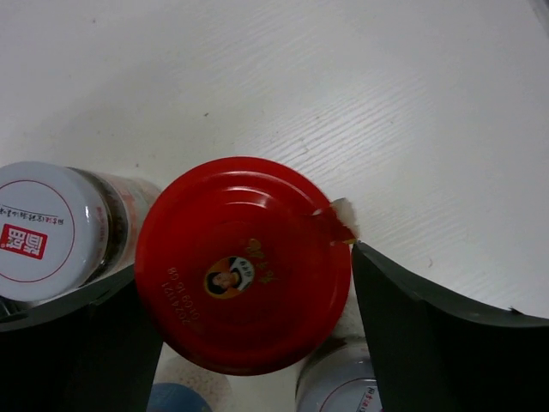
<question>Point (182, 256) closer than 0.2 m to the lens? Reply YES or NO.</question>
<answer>YES.</answer>
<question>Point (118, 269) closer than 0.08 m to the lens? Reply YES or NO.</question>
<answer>NO.</answer>
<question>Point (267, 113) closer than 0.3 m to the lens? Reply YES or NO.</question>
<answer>YES.</answer>
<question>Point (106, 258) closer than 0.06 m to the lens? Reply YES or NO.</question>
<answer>NO.</answer>
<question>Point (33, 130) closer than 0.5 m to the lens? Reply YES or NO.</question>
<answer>YES.</answer>
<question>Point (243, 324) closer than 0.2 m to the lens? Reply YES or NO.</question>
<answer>YES.</answer>
